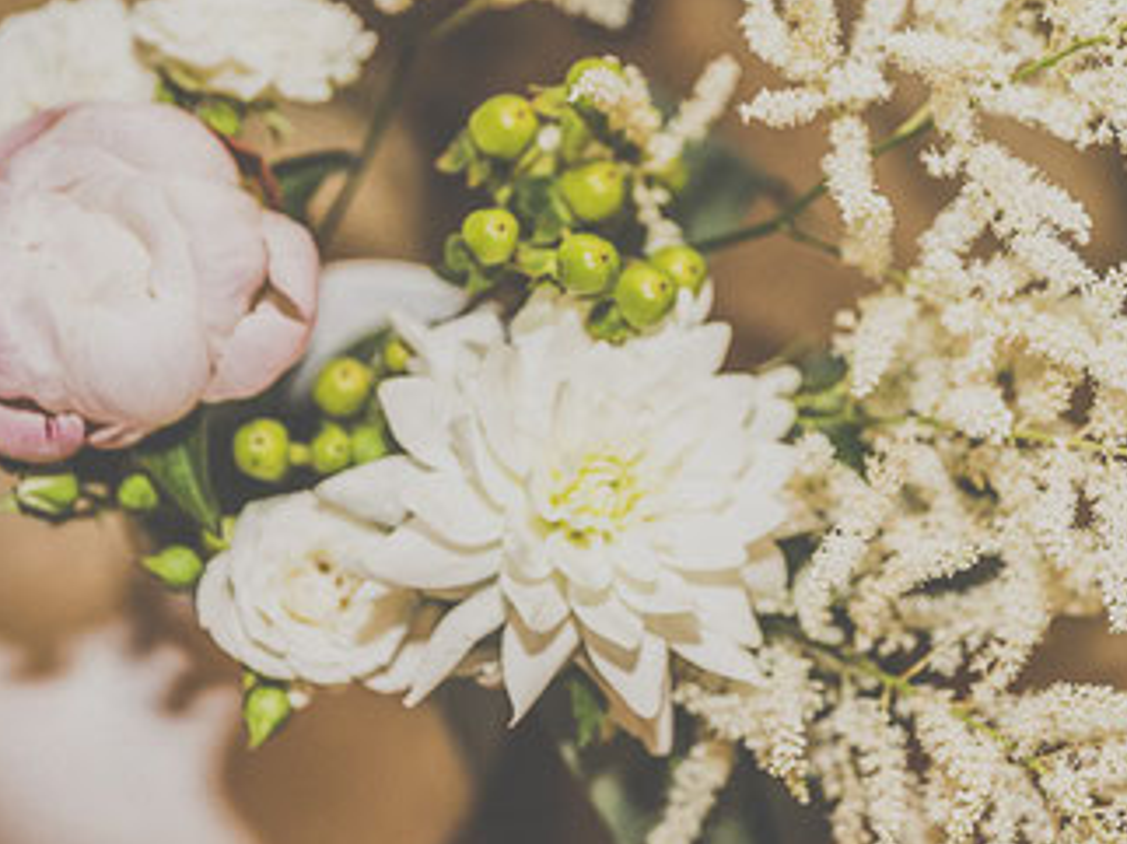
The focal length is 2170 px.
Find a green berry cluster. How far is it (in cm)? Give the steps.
Location: (565, 208)
Opposite edges: (477, 106), (663, 320)
Size in the image = √((663 - 477)² + (320 - 106)²) = 284 px
Physical size ≈ 5.6 cm
Depth = focal length × physical size / size in the image = 2170 × 5.6 / 284 = 42.8 cm
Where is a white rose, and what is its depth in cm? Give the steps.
Location: (253, 40)
Opposite edges: (134, 26), (369, 54)
Size in the image = √((369 - 134)² + (54 - 26)²) = 237 px
Physical size ≈ 4.7 cm
Depth = focal length × physical size / size in the image = 2170 × 4.7 / 237 = 43.0 cm
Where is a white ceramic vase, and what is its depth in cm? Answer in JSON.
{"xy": [155, 740], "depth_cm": 51.1}
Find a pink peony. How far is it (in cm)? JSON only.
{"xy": [113, 281], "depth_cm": 39.6}
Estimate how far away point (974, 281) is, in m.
0.412
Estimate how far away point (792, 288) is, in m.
0.707
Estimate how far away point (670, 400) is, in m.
0.411
